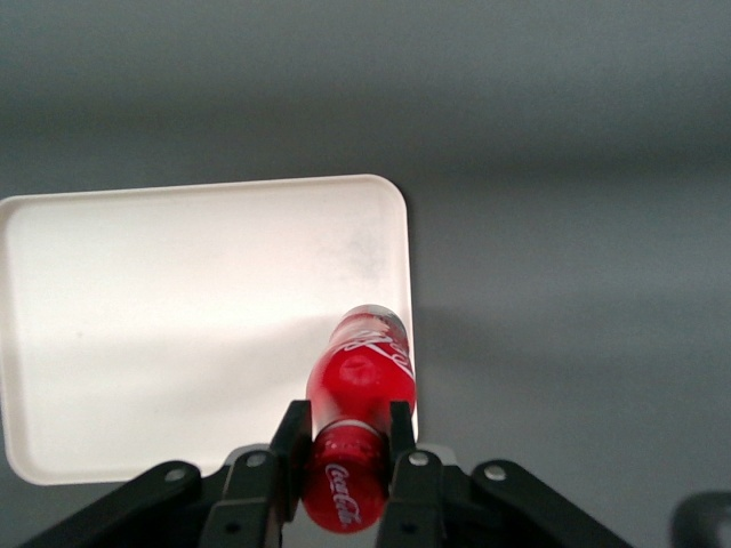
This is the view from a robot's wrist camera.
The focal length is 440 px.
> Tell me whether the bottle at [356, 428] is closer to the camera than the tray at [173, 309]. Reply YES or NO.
YES
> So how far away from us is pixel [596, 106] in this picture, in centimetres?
It's roughly 39 cm from the lens.
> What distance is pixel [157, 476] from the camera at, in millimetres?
Its depth is about 101 mm.
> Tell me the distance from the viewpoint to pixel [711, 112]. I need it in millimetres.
About 394 mm from the camera.
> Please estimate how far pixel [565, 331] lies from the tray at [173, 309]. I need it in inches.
Around 14 in.
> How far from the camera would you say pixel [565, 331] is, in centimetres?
Around 41 cm.
